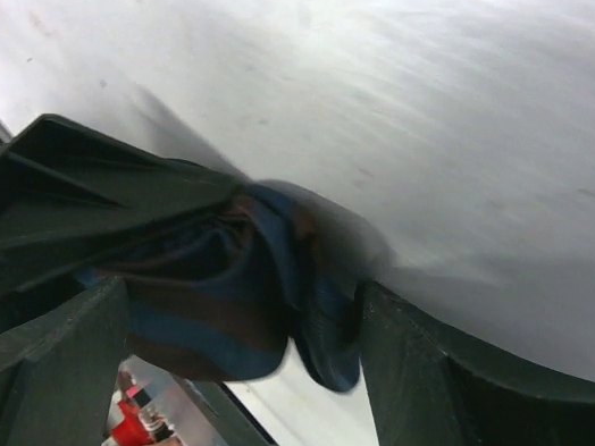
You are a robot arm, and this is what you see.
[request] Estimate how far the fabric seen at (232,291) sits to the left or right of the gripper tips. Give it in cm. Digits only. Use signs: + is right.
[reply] -0.3
